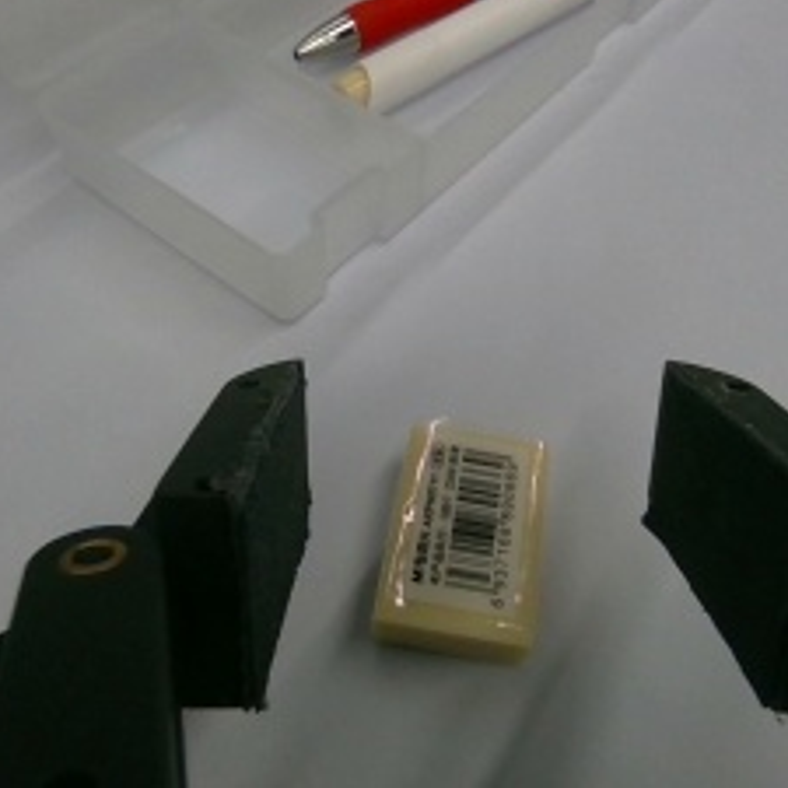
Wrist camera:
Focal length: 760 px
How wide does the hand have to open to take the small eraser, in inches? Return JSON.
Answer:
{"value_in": 0.9}
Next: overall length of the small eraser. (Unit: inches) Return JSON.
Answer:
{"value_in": 1.3}
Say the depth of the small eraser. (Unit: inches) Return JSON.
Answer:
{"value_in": 4.3}
